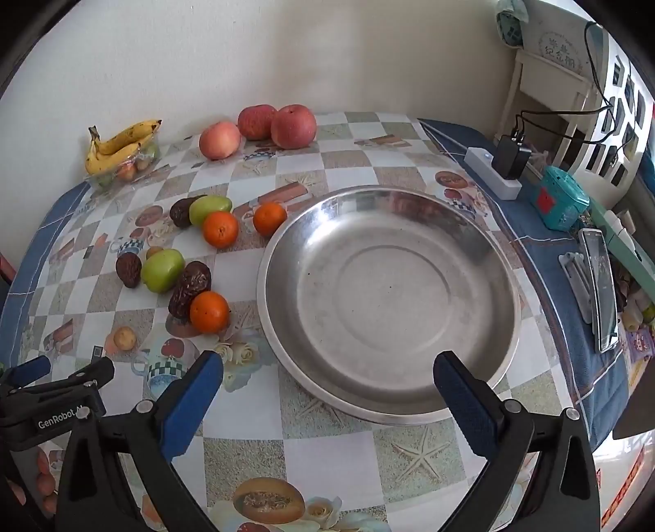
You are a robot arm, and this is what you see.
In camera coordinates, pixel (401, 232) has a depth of 266 mm.
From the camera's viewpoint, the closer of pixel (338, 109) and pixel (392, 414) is pixel (392, 414).
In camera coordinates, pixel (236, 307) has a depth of 222 mm.
